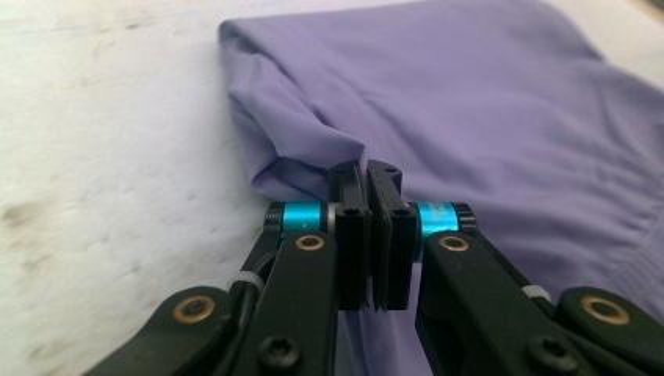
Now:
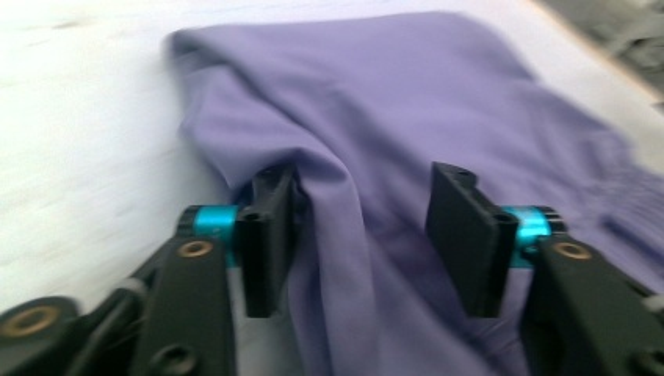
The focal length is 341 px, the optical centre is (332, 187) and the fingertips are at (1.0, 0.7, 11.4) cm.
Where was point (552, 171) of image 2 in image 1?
[618, 158]
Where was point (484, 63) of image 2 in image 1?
[542, 45]
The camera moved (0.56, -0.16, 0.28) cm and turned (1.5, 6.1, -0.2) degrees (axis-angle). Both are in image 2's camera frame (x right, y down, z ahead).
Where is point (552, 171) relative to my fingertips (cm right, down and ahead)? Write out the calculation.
Match in image 1: (618, 158)
Lens distortion: small
Without the rotation = (618, 158) rotated by (-1.5, -6.1, 0.2) degrees = (561, 170)
Shift in x = 561 - 552 = 9 px, too small to triangulate
Estimated depth ~ 16.8 cm
Right of the camera = (x - centre x) * depth / focal length = (552 - 332) * 16.8 / 341 = 10.8 cm
Down from the camera = (y - centre y) * depth / focal length = (171 - 187) * 16.8 / 341 = -0.8 cm
From the fingertips = (right, down, depth) - fingertips = (10.8, -0.8, 16.8) - (1.0, 0.7, 11.4) = (9.8, -1.5, 5.4) cm
Between the fingers? no
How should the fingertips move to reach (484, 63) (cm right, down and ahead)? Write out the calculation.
Match in image 1: (542, 45)
Lens distortion: small
Without the rotation = (542, 45) rotated by (-1.5, -6.1, 0.2) degrees = (493, 64)
Shift in x = 493 - 484 = 9 px, too small to triangulate
Estimated depth ~ 21.0 cm
Right of the camera ~ 9.5 cm
Down from the camera ~ -7.7 cm
From the fingertips = (right, down, depth) - fingertips = (9.5, -7.7, 21.0) - (1.0, 0.7, 11.4) = (8.5, -8.4, 9.6) cm
Between the fingers? no
